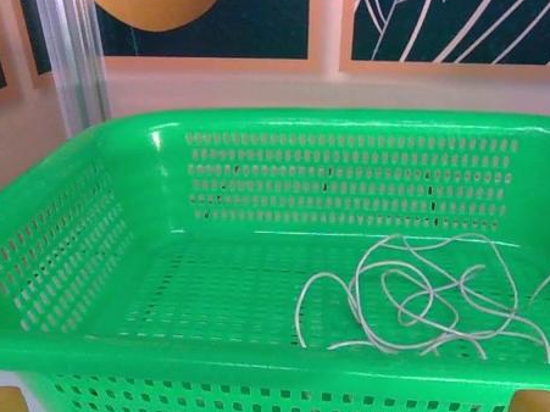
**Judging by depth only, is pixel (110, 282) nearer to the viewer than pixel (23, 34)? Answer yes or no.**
Yes

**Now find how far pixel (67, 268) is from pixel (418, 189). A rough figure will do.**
25 centimeters

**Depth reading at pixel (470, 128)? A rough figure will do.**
35 centimeters

